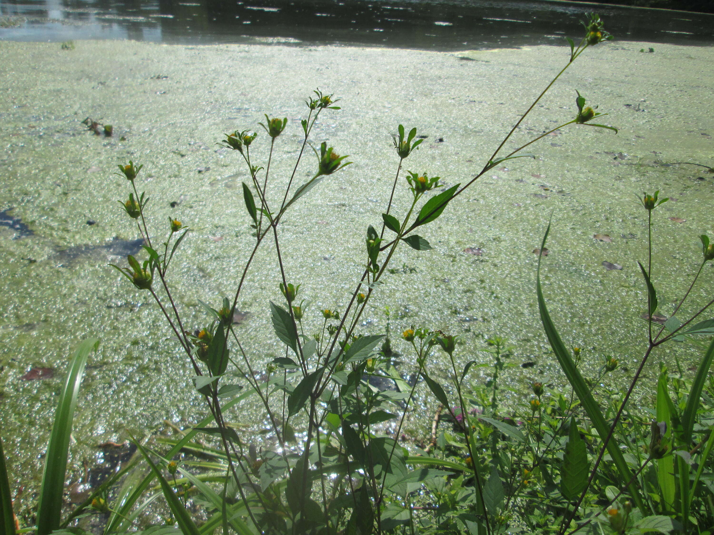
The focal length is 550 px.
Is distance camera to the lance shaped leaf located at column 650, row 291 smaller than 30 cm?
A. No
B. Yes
A. No
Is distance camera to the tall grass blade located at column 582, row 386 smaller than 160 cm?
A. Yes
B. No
A. Yes
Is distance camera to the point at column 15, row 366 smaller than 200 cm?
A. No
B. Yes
B. Yes
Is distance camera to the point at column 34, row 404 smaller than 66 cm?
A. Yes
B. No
B. No
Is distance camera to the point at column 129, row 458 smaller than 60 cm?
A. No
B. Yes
A. No
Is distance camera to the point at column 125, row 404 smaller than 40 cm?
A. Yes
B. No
B. No
